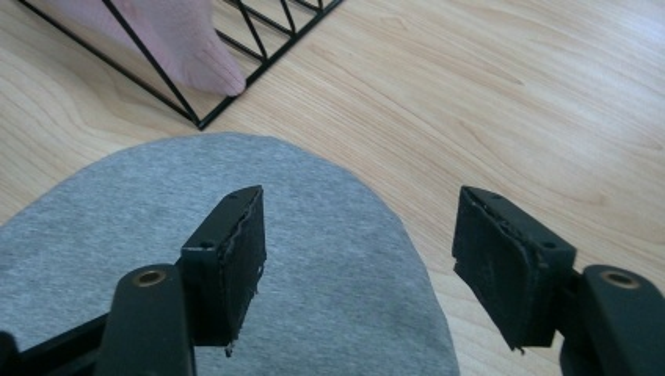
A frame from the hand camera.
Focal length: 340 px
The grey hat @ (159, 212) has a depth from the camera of 7.0in.
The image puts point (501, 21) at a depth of 10.4in.
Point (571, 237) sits 7.6in from the camera.
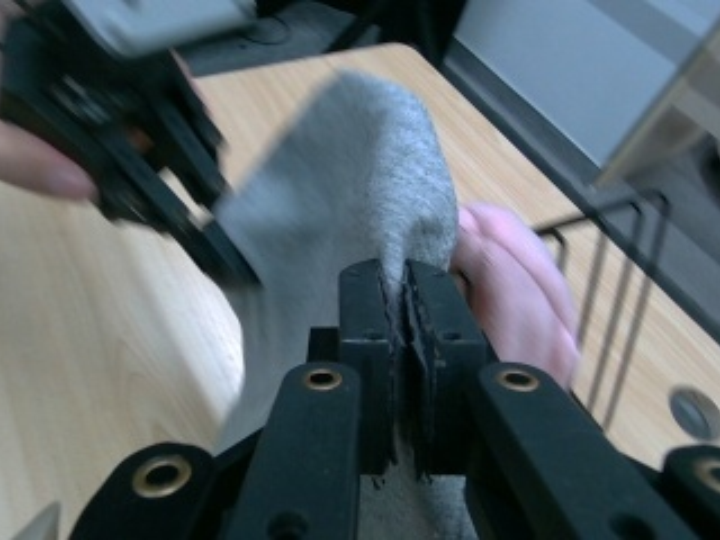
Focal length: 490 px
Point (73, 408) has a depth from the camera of 12.5in.
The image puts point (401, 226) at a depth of 4.5in.
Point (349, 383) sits 2.7in from the camera.
